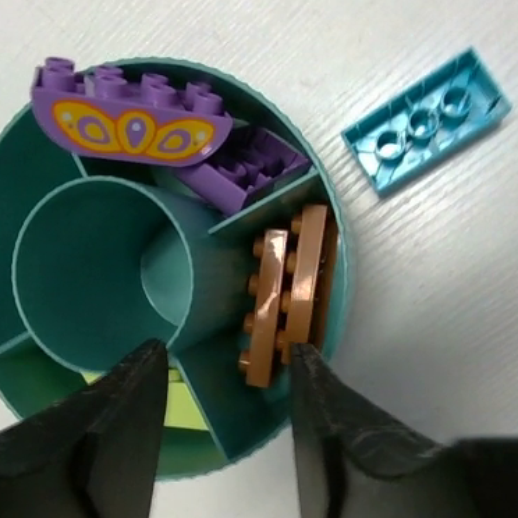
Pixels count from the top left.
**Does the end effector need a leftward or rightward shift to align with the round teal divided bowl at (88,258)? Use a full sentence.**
To grasp the round teal divided bowl at (88,258), the jaws have to slide left.

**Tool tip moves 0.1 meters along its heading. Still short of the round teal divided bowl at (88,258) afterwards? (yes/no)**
no

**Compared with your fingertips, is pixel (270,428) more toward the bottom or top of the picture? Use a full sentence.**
Pixel (270,428) is closer to the bottom edge than the fingertips.

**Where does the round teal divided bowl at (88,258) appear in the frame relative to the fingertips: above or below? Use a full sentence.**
In the frame, the round teal divided bowl at (88,258) is above the fingertips.

